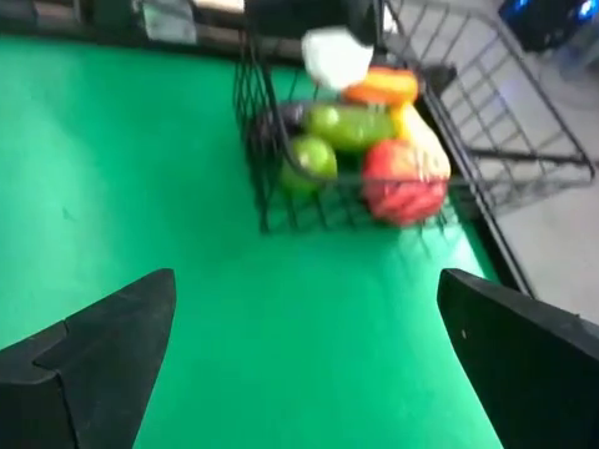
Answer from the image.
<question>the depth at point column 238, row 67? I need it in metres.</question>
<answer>0.452 m.</answer>
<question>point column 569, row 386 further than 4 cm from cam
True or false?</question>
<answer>True.</answer>
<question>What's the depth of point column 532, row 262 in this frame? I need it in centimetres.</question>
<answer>175.5 cm.</answer>
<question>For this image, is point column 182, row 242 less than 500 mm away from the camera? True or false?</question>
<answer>True.</answer>
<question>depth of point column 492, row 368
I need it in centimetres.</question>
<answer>8.8 cm.</answer>
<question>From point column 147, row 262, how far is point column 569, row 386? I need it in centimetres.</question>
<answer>28.3 cm.</answer>
